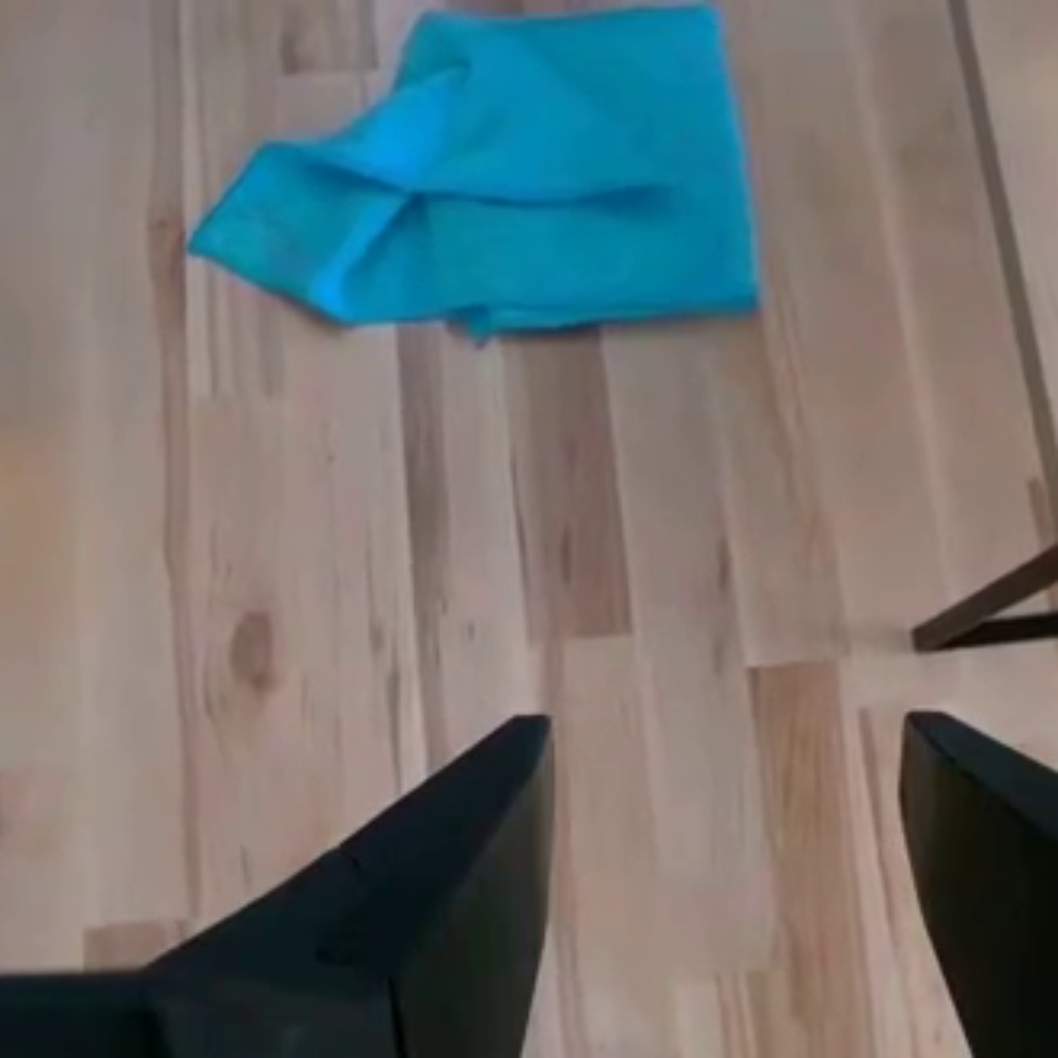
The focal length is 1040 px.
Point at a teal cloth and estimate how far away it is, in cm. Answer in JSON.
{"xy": [527, 203], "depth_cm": 44.7}
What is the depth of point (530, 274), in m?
0.44
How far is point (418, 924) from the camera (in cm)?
6.3
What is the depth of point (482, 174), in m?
0.44
